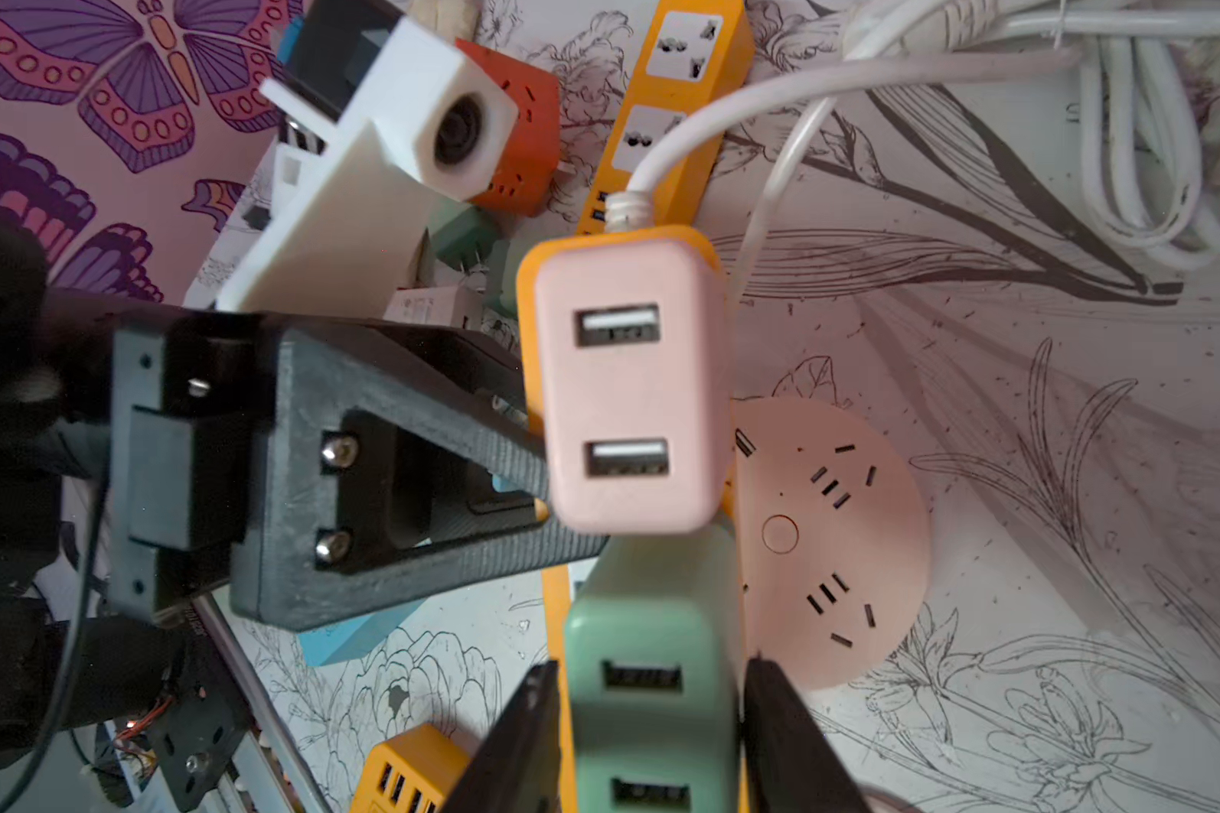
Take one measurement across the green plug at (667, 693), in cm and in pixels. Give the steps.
Real size ≈ 2.6 cm
Edges: (569, 693), (738, 693)
Size in the image = 738 − 569 = 169 px
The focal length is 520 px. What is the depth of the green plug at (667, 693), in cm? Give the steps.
Depth = focal length × real size ÷ size in the image = 520 × 2.6 ÷ 169 = 8.0 cm
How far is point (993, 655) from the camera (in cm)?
19.8
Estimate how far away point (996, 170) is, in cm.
23.5
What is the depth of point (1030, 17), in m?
0.201
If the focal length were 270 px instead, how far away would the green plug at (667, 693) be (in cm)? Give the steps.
Depth = focal length × real size ÷ size in the image = 270 × 2.6 ÷ 169 = 4.2 cm
